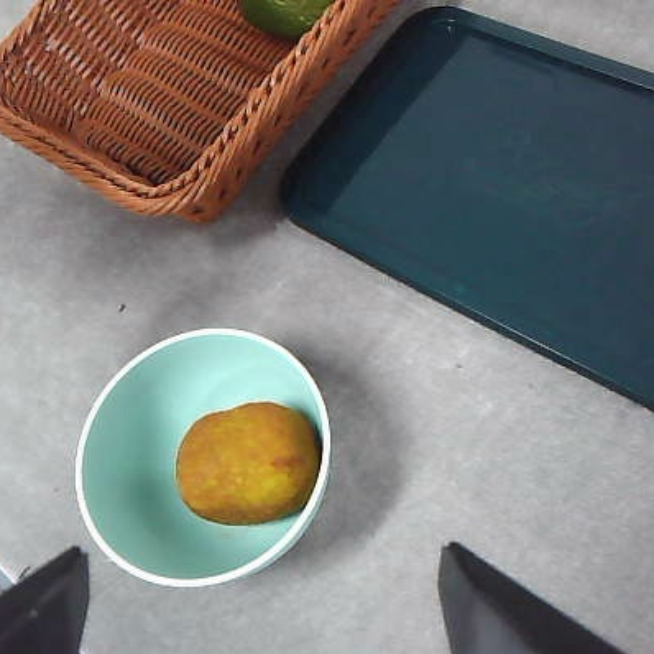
How far left/right must the TCP travel to sit in line with the teal bowl located at (x=114, y=478)? Round it. That's 0.07 m to the left.
Find the left/right offset of the plate located at (x=544, y=198) relative to the tips of the gripper. Round it. It comes to 0.15 m to the right.
Would you say the brown wicker basket located at (x=168, y=89) is less than 0.8 m from the gripper's fingertips? Yes.
For the plate located at (x=544, y=198), give the up-or-down offset from the gripper's boresight in the wrist image. Round it. Target offset 0.03 m up.
Hey, is the orange-brown fruit located at (x=250, y=465) within 0.4 m of your fingertips right now? Yes.
How far does the TCP still need to travel forward to reach the level of the teal bowl located at (x=114, y=478)? Round it. The teal bowl located at (x=114, y=478): 0.21 m.
